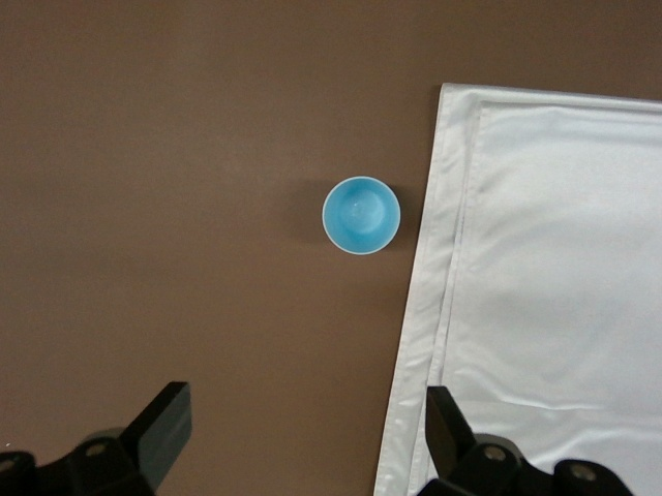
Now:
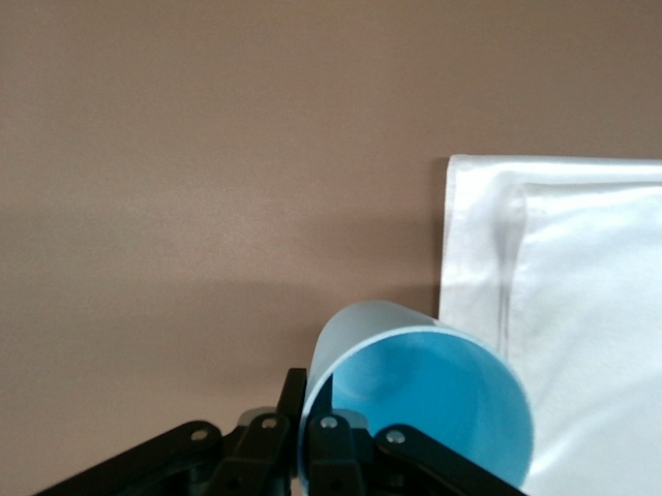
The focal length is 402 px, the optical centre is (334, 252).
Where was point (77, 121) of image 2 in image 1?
[228, 56]
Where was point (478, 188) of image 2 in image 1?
[455, 103]
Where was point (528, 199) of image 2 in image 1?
[482, 110]
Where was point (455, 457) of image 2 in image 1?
on the gripper
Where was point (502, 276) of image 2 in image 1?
[465, 155]
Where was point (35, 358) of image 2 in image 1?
[199, 193]
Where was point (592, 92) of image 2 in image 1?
[527, 49]
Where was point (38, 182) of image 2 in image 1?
[205, 91]
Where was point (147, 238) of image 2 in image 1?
[265, 126]
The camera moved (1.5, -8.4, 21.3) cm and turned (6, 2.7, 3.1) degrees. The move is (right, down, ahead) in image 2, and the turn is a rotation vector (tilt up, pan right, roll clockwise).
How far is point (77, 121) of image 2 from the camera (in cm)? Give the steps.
Same point in image 1: (228, 56)
Lens distortion: small
Without the rotation = (228, 56) rotated by (-6, -2.7, -3.1) degrees = (203, 110)
Parallax in x = 203 - 77 = 126 px
Pixels from centre = 203 - 334 = -131 px
Depth = (focal length × move right - pixels from centre × move ahead) / parallax = (402 × 1.5 - (-131) × 21.3) / 126 = (603 - (-2790.3)) / 126 = 3393.3 / 126 = 26.9 cm
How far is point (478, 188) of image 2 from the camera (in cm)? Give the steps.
Same point in image 1: (455, 103)
Lens distortion: small
Without the rotation = (455, 103) rotated by (-6, -2.7, -3.1) degrees = (424, 145)
Parallax in x = 424 - 478 = -54 px
Pixels from centre = 424 - 334 = 90 px
Depth = (focal length × move right - pixels from centre × move ahead) / parallax = (402 × 1.5 - 90 × 21.3) / (-54) = (603 - 1917) / (-54) = -1314 / (-54) = 24.3 cm
